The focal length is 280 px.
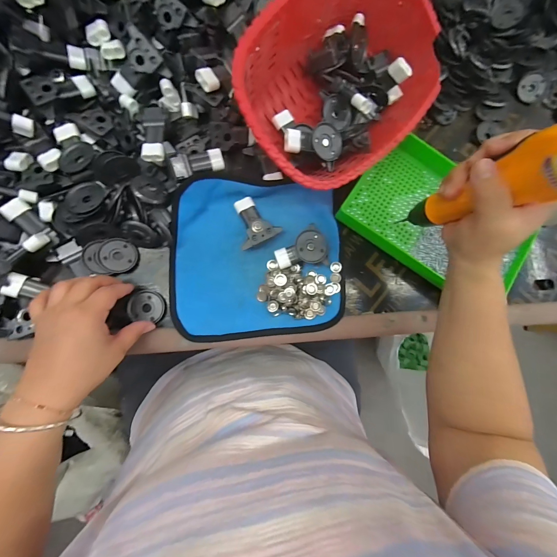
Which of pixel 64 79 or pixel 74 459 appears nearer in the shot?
pixel 64 79

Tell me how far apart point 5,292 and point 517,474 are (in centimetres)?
52.3

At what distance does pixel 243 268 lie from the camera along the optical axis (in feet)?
1.189

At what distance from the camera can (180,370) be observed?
456 millimetres

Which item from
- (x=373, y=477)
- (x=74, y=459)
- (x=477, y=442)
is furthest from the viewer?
(x=74, y=459)

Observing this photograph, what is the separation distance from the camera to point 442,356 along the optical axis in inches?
11.59

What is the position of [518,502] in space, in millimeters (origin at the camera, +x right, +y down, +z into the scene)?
(182, 170, 209)

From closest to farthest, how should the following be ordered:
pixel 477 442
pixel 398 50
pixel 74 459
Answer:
1. pixel 477 442
2. pixel 398 50
3. pixel 74 459

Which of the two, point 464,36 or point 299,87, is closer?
point 299,87

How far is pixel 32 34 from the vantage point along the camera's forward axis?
30.8 cm

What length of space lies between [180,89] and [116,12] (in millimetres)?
93

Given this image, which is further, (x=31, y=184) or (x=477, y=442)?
(x=31, y=184)

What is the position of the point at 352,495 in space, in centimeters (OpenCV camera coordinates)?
(5.7, 16.6, 21.1)

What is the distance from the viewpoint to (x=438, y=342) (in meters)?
0.300

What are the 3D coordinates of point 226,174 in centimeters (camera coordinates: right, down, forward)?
(-7.1, -13.9, 37.1)

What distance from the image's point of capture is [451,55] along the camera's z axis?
1.273 ft

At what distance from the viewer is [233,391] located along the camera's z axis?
342 mm

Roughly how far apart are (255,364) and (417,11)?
500 mm

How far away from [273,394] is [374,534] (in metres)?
0.168

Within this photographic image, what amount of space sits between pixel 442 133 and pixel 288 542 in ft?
1.730

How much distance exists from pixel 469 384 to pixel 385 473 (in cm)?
12.0

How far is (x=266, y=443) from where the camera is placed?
0.856 feet

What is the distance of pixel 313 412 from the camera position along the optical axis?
32.9cm
